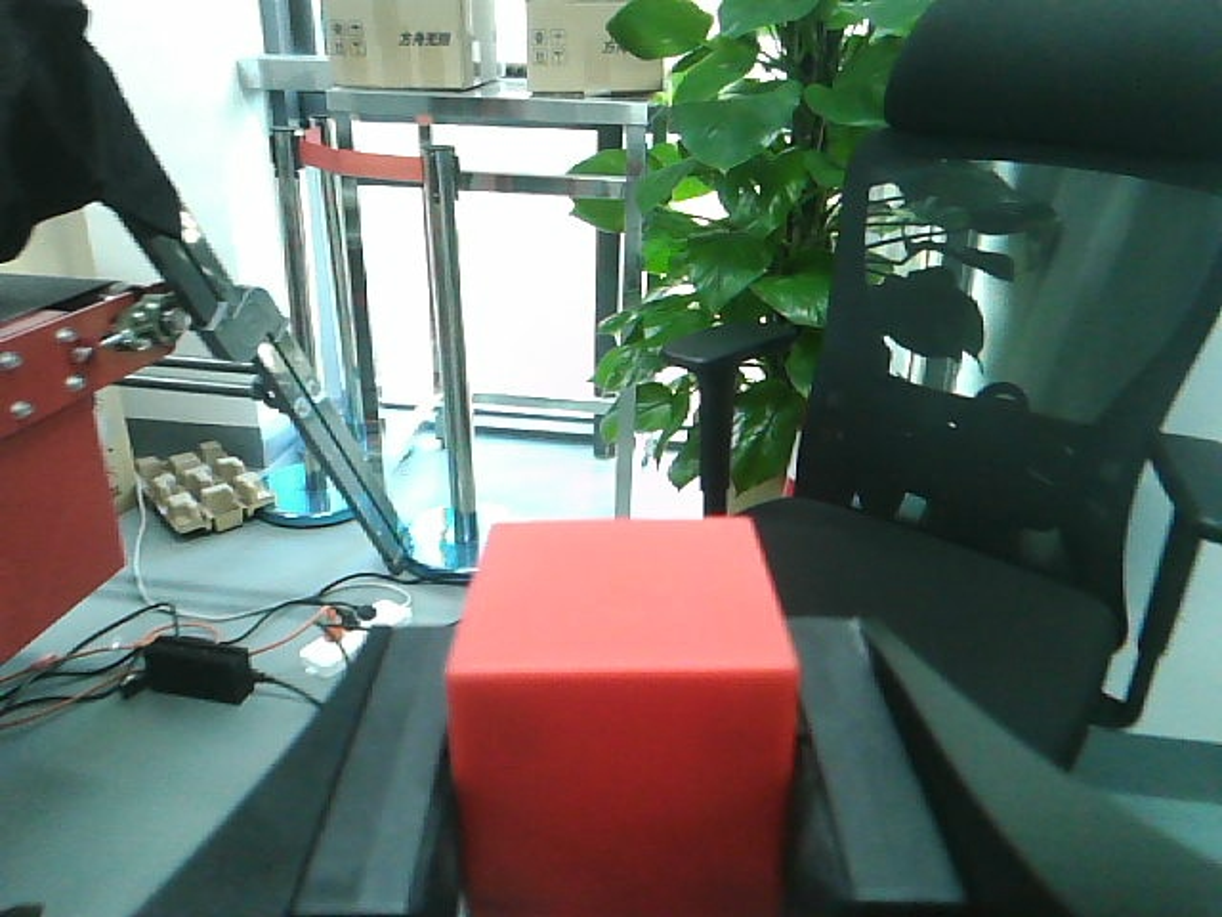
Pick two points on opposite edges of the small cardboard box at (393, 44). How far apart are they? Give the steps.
Real size ≈ 31.6 cm
Endpoints: (327, 44), (495, 44)
Size in pixels = 495 - 327 = 168 px
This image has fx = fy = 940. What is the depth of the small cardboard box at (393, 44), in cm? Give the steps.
Distance from the camera = focal length × real size / size in pixels = 940 × 31.6 / 168 = 176.8 cm
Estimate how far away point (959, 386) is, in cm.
125.8
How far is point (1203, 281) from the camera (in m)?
1.082
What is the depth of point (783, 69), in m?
1.676
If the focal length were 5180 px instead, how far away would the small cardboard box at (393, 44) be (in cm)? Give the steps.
Distance from the camera = focal length × real size / size in pixels = 5180 × 31.6 / 168 = 974.3 cm
